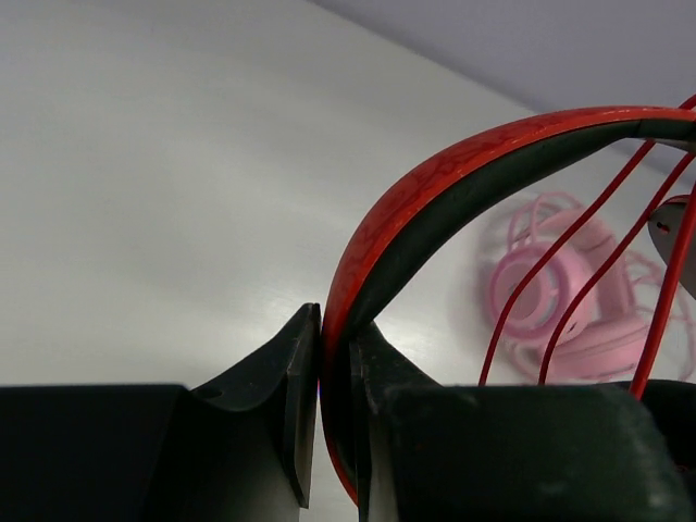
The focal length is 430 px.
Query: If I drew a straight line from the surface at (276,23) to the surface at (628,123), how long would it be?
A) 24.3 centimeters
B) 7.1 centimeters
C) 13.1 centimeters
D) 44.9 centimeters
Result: D) 44.9 centimeters
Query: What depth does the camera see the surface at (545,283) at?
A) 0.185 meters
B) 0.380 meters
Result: B) 0.380 meters
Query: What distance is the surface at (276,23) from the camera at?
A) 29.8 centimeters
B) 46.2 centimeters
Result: B) 46.2 centimeters
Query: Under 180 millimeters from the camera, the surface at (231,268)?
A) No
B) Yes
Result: A) No
